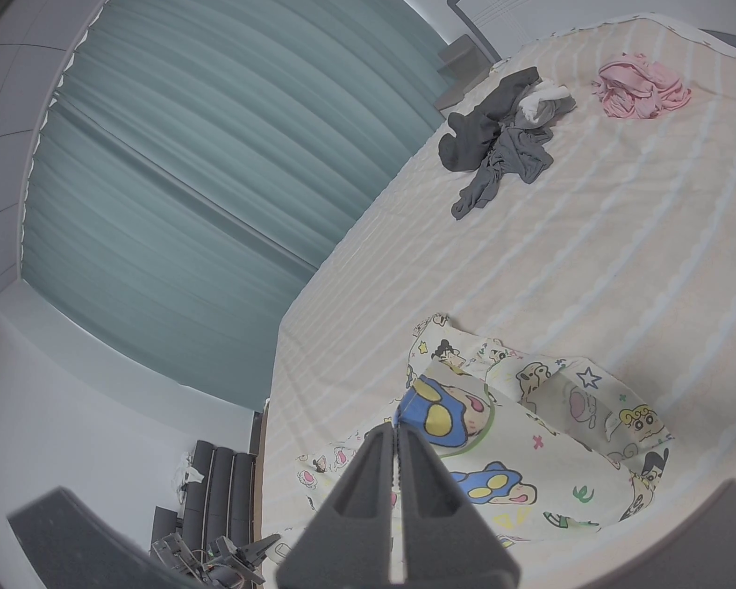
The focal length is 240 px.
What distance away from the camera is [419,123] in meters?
1.31

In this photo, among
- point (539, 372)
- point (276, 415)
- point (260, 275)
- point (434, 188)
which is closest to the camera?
point (539, 372)

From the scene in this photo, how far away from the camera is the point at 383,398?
0.45 metres

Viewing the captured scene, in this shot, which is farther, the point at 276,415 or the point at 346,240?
the point at 346,240

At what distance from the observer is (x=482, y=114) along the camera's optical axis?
453mm

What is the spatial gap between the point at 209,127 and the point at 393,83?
3.623 feet

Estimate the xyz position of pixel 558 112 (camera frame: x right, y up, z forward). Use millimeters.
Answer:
(450, 446, 392)

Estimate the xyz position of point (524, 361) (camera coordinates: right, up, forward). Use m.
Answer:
(0.188, -0.081, 0.251)

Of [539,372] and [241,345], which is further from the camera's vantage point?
[241,345]

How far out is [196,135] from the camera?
1094mm

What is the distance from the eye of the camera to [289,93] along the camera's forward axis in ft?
3.58

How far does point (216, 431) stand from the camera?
1838 mm

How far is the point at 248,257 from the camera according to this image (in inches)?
60.29

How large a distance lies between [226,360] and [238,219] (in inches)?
49.62

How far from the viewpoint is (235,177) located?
4.165 ft

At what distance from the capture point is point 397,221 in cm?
83.0

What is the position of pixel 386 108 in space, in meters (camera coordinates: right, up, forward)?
(0.092, 1.112, 1.229)

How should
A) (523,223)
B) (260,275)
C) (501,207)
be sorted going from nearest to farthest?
(523,223) → (501,207) → (260,275)

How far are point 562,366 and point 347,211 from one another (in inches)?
58.32

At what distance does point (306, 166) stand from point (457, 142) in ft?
3.35

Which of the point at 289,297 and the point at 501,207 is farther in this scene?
the point at 289,297

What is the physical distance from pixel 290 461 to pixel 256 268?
129.3 centimetres

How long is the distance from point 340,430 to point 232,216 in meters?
1.41
